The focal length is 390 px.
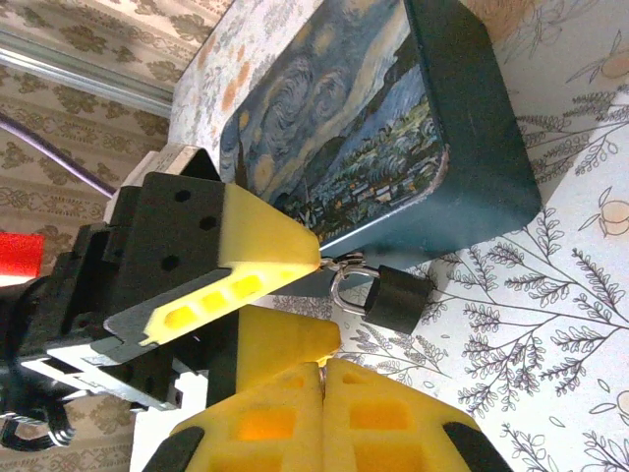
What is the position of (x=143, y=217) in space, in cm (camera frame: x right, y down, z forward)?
(-5.9, -0.6, 13.0)

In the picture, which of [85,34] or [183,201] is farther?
[85,34]

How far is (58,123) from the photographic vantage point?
69.1 cm

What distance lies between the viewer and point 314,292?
9.97 inches

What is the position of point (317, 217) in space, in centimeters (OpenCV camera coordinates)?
(0.0, -0.8, 17.3)

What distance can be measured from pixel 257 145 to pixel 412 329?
0.140m

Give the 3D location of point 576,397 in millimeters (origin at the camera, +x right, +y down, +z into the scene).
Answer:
(101, 63, 147)

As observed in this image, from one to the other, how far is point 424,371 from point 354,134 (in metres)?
0.129

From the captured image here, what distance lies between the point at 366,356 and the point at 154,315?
0.152m

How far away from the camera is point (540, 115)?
175 mm

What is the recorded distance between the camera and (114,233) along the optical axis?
14.6 cm

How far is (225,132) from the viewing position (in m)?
0.280

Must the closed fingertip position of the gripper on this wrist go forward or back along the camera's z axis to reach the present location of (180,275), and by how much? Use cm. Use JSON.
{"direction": "forward", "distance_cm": 2.3}

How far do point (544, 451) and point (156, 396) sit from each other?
164 mm

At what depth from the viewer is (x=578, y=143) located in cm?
16.0

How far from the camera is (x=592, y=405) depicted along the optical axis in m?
0.143

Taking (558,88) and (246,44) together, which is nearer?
(558,88)

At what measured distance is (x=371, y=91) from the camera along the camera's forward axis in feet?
0.512

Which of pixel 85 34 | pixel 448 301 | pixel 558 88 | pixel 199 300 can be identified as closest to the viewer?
pixel 199 300

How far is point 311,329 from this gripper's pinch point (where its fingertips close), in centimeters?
11.5

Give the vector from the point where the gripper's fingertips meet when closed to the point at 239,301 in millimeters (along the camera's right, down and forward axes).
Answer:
(-28, -13, 40)

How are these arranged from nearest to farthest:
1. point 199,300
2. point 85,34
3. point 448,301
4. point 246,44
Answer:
point 199,300 < point 448,301 < point 246,44 < point 85,34

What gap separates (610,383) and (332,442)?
0.133 m

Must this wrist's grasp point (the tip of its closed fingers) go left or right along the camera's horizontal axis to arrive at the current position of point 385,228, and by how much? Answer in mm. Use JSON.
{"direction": "right", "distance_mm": 26}

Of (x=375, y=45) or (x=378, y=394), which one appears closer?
(x=378, y=394)

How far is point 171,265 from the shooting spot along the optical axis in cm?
12.2

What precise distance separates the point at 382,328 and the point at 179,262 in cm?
14.7
